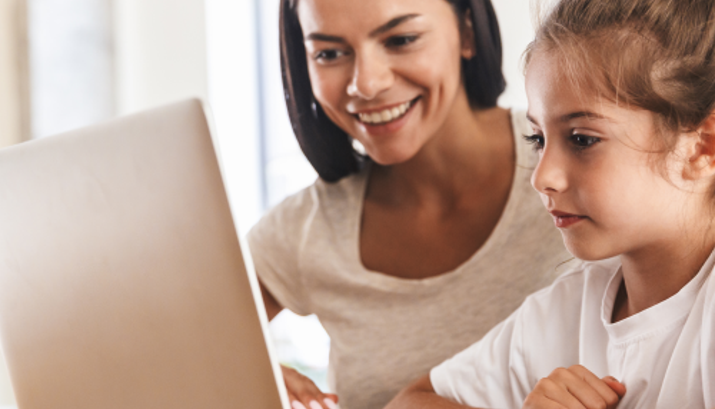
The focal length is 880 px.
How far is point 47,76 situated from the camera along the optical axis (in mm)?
3486

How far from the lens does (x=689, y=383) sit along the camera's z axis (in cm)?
80

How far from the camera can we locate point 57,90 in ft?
11.5

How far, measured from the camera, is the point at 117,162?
1.89 feet

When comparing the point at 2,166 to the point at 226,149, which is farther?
the point at 226,149

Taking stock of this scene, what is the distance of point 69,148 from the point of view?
2.00 feet

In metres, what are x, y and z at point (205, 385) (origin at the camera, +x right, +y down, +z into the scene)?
(-0.10, 0.12, 0.57)

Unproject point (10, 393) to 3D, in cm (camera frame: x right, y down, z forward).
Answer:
(-130, 71, 331)

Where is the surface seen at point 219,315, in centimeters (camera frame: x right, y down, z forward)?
(-9, 7, 54)

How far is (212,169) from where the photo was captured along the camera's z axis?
1.71 ft

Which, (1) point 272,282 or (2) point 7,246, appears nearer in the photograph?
(2) point 7,246

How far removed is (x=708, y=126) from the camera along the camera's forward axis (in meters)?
0.84

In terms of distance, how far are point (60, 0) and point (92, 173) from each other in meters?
3.14

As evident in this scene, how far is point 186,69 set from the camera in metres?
3.37

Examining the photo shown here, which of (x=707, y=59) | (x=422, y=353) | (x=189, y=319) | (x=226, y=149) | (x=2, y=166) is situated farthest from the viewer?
(x=226, y=149)

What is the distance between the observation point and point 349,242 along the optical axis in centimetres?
146

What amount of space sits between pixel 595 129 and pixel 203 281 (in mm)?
435

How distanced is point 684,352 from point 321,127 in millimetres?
838

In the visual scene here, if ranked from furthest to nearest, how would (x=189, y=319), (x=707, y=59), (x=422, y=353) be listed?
(x=422, y=353), (x=707, y=59), (x=189, y=319)

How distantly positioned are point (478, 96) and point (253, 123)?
213cm

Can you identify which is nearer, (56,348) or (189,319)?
(189,319)

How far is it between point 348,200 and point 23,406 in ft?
2.71

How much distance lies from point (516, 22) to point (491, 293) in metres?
1.41
